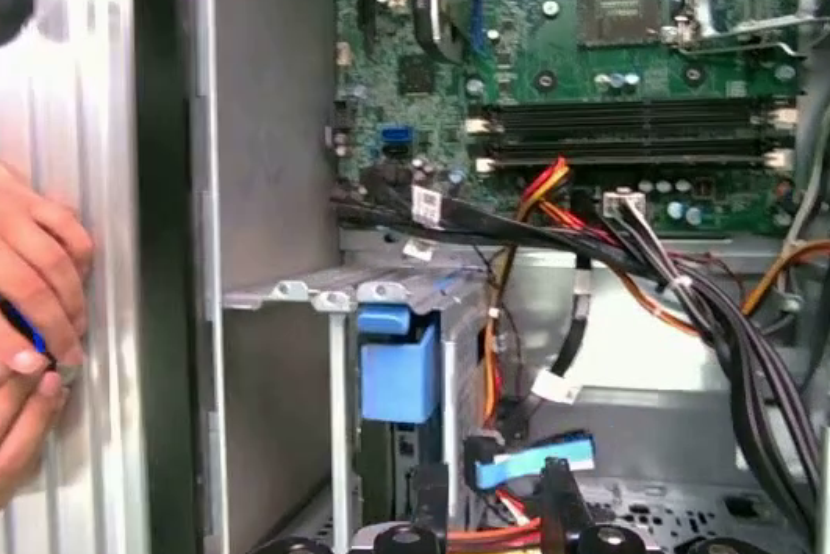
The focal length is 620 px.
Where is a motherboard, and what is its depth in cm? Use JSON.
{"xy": [591, 8], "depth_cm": 32.2}
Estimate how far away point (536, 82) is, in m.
0.331
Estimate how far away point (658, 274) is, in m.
0.263
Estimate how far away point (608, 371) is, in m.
0.348
